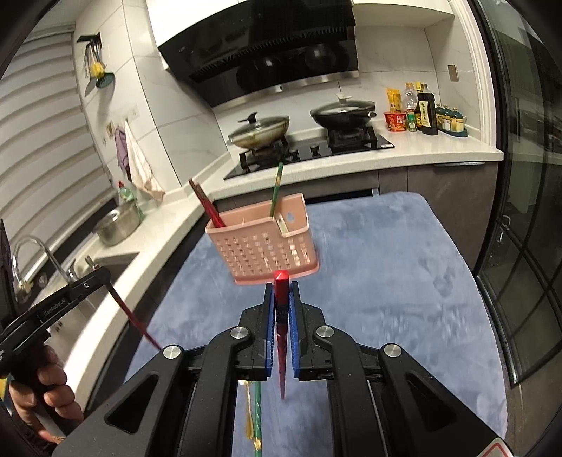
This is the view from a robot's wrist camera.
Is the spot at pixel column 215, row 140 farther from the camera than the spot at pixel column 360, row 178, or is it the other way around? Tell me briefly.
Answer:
the spot at pixel column 215, row 140
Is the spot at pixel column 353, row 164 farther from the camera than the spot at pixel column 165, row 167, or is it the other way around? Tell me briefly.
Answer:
the spot at pixel column 165, row 167
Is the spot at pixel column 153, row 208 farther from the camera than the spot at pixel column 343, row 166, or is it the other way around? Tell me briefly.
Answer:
the spot at pixel column 153, row 208
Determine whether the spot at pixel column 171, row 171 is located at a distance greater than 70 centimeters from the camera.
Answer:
yes
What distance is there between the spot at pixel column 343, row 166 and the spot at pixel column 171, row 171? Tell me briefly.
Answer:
Roughly 72.5 centimeters.
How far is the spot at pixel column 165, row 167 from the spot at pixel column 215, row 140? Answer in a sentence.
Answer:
I'd say 47.8 centimeters.
